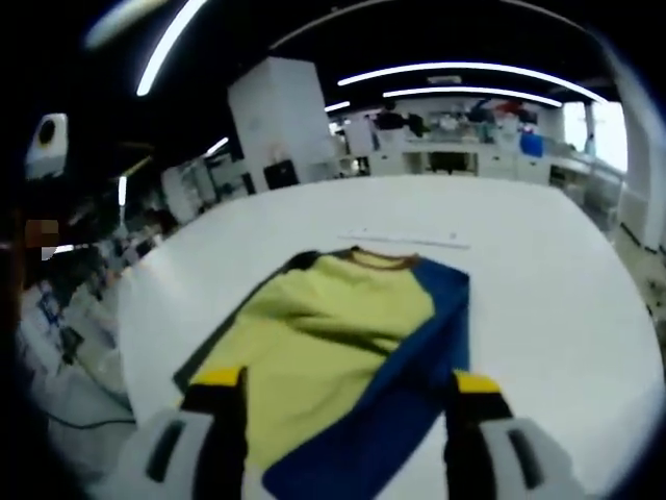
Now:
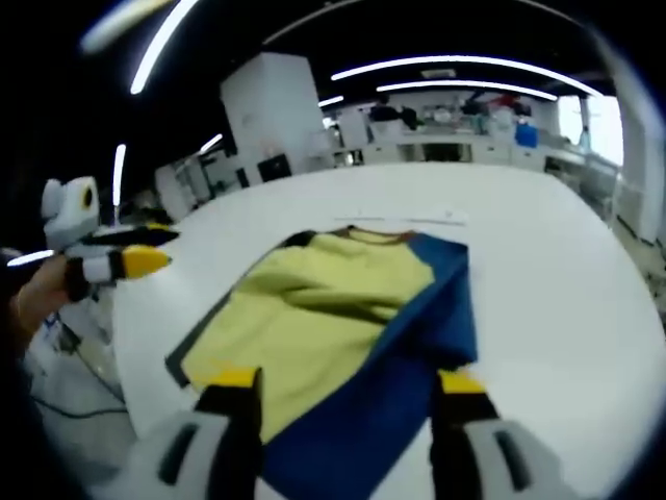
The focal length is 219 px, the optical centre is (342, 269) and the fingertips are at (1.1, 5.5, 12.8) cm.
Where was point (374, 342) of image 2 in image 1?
[375, 372]
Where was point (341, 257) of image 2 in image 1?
[345, 283]
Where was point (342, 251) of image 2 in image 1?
[346, 276]
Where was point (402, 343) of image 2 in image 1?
[401, 376]
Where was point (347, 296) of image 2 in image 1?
[349, 326]
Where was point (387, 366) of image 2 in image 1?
[386, 397]
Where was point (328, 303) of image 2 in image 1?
[331, 331]
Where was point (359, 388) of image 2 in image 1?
[359, 417]
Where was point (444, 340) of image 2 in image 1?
[444, 373]
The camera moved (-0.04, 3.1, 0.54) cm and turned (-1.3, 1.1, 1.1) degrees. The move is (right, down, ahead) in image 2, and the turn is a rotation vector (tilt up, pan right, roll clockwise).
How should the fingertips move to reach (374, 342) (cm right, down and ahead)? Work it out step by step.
Same point in image 1: (375, 372)
Lens distortion: too large to triangulate
Depth: about 20.8 cm
Right of the camera: about 3.2 cm
Down from the camera: about 7.2 cm
Offset = (right, down, depth) - fingertips = (3.2, 7.2, 20.8) - (1.1, 5.5, 12.8) = (2.1, 1.7, 8.0) cm
Between the fingers? no
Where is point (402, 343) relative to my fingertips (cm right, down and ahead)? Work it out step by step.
Same point in image 1: (401, 376)
Lens distortion: too large to triangulate
Depth: about 18.3 cm
Right of the camera: about 5.4 cm
Down from the camera: about 6.6 cm
Offset = (right, down, depth) - fingertips = (5.4, 6.6, 18.3) - (1.1, 5.5, 12.8) = (4.3, 1.1, 5.5) cm
Between the fingers? no
